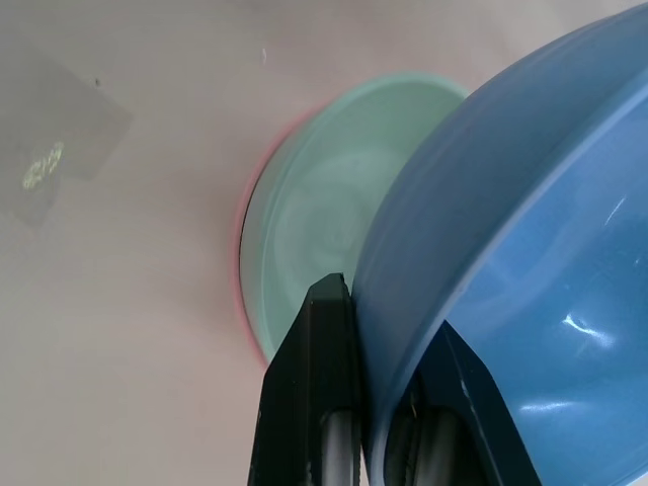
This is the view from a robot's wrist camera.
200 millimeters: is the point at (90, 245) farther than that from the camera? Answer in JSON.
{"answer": false}
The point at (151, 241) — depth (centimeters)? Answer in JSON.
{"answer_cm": 17.4}
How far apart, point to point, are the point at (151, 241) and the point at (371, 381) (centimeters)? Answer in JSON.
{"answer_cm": 13.8}
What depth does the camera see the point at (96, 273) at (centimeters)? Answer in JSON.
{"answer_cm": 16.6}
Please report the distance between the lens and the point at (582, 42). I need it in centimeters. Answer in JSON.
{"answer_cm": 6.9}
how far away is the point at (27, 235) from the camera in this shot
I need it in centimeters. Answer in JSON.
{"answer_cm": 15.3}
